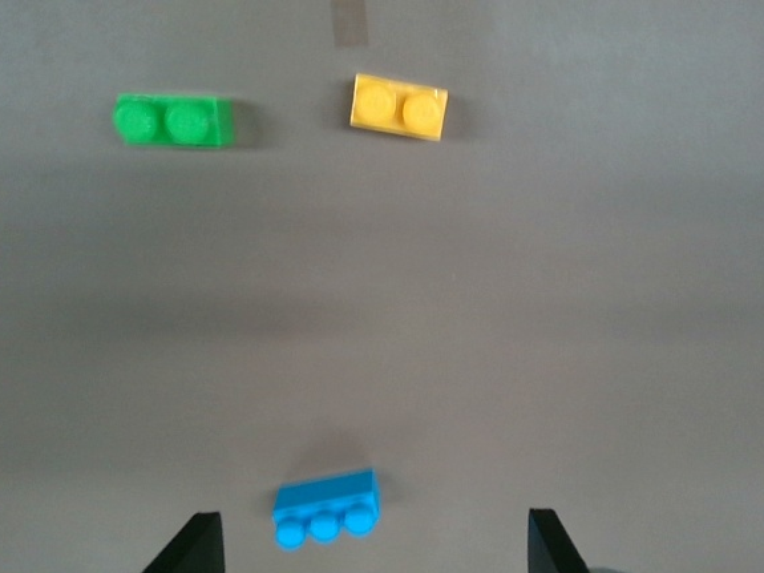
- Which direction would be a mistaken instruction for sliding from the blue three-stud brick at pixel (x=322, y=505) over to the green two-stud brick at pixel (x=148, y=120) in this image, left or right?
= right
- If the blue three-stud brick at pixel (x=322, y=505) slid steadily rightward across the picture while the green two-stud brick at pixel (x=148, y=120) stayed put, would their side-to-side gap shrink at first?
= no
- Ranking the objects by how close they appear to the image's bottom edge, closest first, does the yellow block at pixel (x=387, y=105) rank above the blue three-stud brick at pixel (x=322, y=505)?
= no
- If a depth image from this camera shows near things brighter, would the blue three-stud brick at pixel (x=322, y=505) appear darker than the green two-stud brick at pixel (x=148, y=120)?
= yes
